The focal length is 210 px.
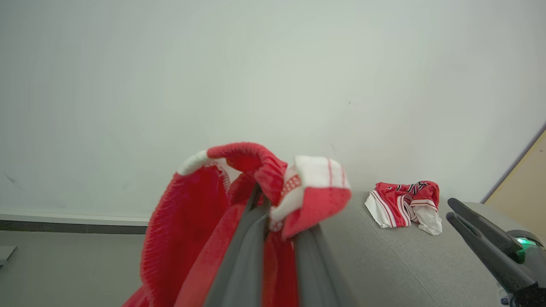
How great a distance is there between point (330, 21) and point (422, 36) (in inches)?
13.02

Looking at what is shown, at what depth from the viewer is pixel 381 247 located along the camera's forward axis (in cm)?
54.0

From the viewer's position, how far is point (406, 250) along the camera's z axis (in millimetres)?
517

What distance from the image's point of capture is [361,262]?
1.841ft

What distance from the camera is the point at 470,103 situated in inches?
33.55

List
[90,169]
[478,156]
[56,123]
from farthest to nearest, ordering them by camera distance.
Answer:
1. [478,156]
2. [90,169]
3. [56,123]

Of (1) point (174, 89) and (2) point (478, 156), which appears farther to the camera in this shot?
(2) point (478, 156)

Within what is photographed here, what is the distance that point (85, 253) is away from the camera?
1.927ft

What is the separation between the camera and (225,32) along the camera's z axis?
488 mm

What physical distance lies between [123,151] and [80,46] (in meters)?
0.26

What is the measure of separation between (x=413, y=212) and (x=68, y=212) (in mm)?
1024

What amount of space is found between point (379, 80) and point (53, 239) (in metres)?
1.12

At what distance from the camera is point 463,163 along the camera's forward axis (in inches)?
42.07

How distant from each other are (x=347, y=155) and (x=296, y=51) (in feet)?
1.42

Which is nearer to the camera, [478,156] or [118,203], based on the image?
[118,203]

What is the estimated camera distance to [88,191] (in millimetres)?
579

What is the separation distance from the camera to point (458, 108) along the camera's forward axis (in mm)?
845

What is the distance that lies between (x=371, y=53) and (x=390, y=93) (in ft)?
0.55

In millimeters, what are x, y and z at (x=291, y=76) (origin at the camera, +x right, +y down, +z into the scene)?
(53, -245, 586)

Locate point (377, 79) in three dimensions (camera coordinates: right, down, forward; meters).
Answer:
(0.341, -0.272, 0.667)

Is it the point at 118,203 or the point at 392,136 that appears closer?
the point at 118,203

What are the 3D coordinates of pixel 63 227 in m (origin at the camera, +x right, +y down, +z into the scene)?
(-0.635, 0.198, 0.600)

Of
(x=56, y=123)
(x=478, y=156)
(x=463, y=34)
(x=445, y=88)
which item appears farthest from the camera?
(x=478, y=156)
